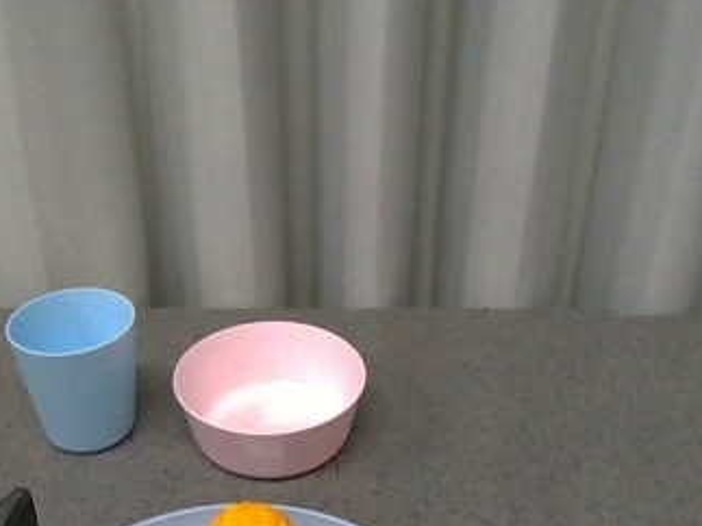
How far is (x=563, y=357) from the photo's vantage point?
2.117 ft

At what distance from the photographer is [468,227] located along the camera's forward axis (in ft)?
2.30

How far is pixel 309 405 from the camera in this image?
0.57m

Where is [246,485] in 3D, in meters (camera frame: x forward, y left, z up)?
(0.510, 0.063, -0.134)

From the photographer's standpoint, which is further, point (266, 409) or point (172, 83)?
point (172, 83)

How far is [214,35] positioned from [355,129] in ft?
0.41

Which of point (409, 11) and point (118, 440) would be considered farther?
point (409, 11)

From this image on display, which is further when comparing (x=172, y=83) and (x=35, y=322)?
(x=172, y=83)

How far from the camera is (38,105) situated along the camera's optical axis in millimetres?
611

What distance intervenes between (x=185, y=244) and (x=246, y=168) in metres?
0.09

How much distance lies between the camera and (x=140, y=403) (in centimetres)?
58.3

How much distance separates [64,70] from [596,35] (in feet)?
1.26

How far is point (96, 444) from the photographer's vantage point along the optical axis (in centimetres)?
53.1

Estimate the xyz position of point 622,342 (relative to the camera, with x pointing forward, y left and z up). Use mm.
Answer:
(666, -206, -61)

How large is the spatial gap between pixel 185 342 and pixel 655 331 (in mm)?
364

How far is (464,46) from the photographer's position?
65.3cm

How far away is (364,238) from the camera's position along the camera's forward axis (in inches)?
27.26

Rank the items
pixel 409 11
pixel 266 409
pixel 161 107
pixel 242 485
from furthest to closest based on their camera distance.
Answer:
pixel 161 107 → pixel 409 11 → pixel 266 409 → pixel 242 485

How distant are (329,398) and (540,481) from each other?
14.3 cm

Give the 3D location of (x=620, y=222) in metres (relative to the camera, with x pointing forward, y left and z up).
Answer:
(0.709, -0.215, 0.031)

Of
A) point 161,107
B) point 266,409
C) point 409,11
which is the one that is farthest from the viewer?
point 161,107

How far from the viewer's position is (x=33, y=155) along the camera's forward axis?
627 mm

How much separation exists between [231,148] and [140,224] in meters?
0.11
